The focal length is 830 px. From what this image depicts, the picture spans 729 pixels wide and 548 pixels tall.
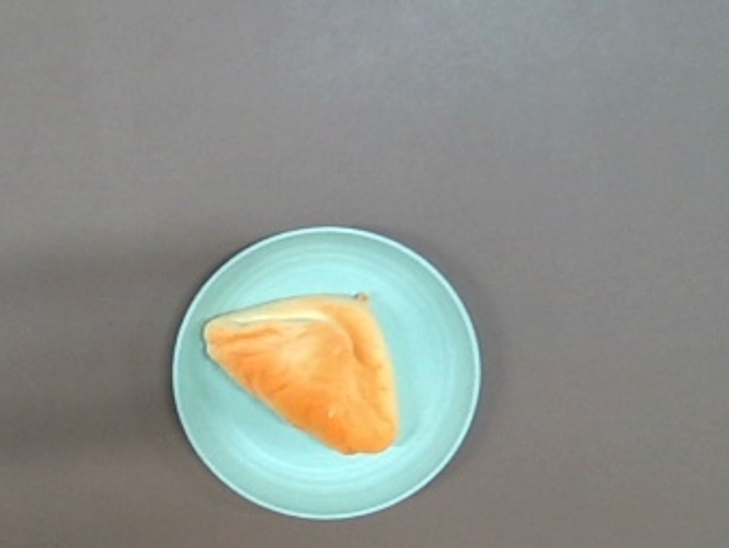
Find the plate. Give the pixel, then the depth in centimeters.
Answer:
(443,419), 56.6 centimeters

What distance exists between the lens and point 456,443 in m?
0.56

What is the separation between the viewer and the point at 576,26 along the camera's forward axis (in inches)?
21.36

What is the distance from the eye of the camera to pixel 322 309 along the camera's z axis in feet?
1.76

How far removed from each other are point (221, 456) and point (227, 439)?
1.3 cm

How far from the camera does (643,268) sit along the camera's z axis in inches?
22.51

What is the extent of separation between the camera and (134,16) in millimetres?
519

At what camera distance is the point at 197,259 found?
0.55 m

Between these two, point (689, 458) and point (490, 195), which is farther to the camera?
point (689, 458)

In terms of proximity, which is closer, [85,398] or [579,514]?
[85,398]

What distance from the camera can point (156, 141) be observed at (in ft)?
1.75

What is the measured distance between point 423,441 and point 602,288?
0.15m

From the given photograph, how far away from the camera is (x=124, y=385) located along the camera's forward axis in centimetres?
55.7

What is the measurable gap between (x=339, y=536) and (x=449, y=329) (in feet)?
0.56

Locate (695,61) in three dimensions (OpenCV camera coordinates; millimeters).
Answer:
(199, -128, 552)

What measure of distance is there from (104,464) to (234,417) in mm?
104

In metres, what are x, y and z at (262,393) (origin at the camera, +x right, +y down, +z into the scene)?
(-0.067, 0.078, 0.531)
